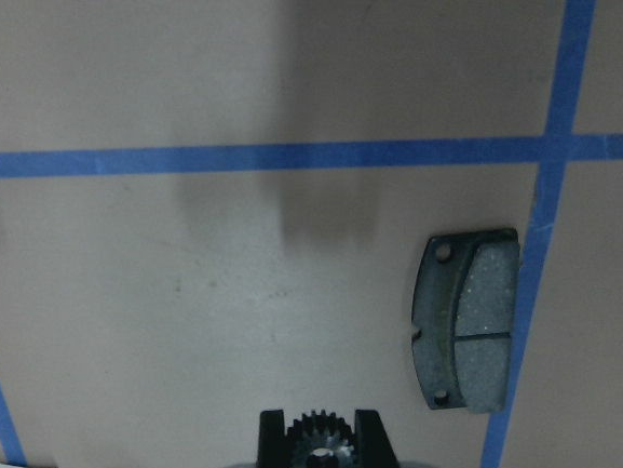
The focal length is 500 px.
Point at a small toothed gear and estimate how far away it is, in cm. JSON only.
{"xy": [319, 438], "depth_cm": 13.9}
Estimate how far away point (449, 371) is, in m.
0.23
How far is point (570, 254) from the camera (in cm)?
20.6
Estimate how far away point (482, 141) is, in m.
0.19
